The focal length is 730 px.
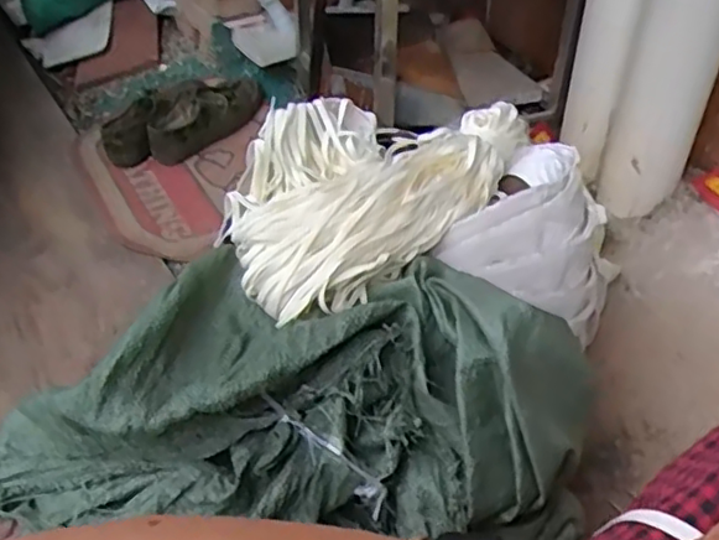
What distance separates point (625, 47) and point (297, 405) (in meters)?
0.704

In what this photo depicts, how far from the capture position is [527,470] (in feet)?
1.987

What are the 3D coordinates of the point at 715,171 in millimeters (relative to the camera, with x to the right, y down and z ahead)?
(512, -141, 1054)

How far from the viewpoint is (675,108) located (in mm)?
956

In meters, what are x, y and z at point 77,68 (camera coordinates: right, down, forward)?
(-0.656, -0.468, 1.685)

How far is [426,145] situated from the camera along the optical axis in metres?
0.807

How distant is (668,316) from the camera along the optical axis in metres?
0.936

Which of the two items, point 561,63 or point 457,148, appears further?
point 561,63

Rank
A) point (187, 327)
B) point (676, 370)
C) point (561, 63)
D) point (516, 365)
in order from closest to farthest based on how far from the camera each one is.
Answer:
point (516, 365) → point (187, 327) → point (676, 370) → point (561, 63)

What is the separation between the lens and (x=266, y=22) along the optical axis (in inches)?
57.09

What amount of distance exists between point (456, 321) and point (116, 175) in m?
0.889

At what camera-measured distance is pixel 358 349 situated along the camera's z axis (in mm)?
642

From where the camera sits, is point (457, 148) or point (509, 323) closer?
point (509, 323)

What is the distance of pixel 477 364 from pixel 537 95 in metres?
0.767

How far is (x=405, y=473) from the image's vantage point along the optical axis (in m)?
0.629

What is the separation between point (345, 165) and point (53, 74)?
1157mm

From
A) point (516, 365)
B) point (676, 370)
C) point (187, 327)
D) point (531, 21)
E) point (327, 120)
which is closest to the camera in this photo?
point (516, 365)

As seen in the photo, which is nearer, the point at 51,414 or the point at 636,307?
the point at 51,414

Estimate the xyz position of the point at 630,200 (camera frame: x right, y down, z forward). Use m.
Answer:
(0.391, -0.101, 1.057)

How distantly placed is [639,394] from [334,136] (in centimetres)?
46.7

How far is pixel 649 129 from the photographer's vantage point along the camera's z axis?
978 millimetres

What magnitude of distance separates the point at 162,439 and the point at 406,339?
24.7 centimetres

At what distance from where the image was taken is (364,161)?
77.1cm
